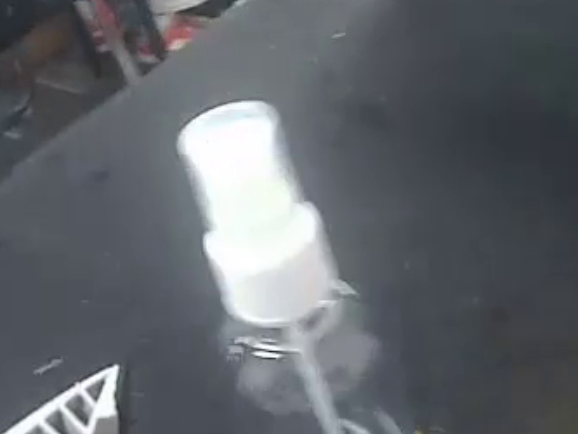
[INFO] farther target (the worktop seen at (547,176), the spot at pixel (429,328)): The worktop seen at (547,176).
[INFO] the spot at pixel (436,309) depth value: 31.2 cm.
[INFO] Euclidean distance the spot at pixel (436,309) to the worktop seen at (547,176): 9.3 cm.
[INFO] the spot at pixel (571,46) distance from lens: 45.0 cm.
